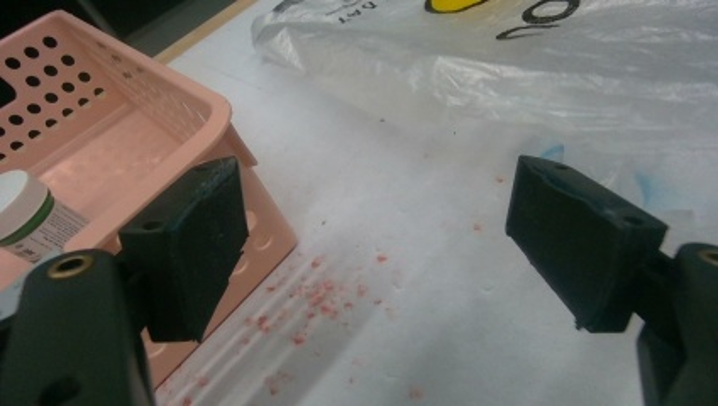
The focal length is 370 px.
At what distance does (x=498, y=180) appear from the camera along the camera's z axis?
17.6cm

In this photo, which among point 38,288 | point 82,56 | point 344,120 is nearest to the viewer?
point 38,288

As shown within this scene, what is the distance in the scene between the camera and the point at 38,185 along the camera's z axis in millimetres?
193

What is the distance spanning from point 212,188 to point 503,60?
0.209m

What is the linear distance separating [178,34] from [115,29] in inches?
9.17

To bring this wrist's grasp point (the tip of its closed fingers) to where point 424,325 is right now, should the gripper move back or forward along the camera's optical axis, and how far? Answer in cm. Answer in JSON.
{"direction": "forward", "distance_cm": 3.7}

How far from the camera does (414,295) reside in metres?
0.153

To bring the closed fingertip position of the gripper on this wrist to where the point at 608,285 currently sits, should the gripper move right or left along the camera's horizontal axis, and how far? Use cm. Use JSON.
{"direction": "right", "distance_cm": 4.5}

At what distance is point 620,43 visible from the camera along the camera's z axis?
0.688ft

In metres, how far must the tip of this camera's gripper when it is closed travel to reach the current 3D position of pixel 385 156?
0.102

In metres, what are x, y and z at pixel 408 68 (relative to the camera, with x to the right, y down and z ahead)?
(0.034, -0.093, 0.253)

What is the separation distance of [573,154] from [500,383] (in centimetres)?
11.1

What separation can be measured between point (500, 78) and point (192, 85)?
0.172 meters

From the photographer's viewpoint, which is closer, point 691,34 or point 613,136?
point 613,136

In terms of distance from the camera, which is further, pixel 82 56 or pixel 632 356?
pixel 82 56

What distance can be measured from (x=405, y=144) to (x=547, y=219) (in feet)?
0.412

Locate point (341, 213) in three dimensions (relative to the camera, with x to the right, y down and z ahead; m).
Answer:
(-0.009, 0.005, 0.190)

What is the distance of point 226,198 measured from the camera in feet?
0.309

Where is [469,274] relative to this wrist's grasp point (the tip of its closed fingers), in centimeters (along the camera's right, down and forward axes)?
(4.1, 3.4, 4.4)

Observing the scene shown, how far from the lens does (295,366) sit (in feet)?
0.486

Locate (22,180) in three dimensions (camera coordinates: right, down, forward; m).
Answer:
(-0.174, -0.012, 0.188)

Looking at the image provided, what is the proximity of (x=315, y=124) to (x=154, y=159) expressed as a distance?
0.407ft

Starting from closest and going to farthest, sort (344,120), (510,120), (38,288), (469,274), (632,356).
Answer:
(38,288)
(632,356)
(469,274)
(510,120)
(344,120)

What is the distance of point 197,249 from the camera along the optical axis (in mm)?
79

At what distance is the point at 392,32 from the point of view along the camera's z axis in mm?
277

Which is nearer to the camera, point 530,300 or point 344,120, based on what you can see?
point 530,300

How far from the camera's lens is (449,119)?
0.211 meters
